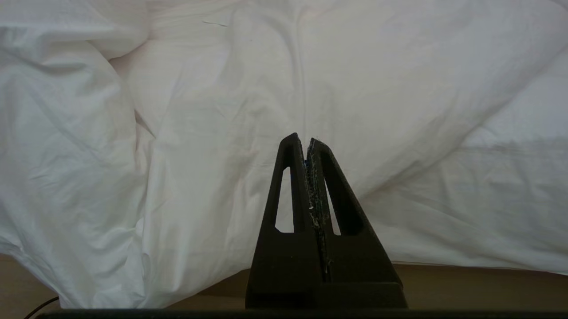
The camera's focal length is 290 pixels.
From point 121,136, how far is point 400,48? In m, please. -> ~0.348 m
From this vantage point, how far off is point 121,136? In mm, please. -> ~321 mm
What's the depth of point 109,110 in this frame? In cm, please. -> ~31.9 cm
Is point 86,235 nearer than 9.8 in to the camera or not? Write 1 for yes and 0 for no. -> 0
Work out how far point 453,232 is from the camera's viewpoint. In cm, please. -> ~41.2 cm
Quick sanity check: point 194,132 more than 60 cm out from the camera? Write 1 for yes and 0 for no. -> 0
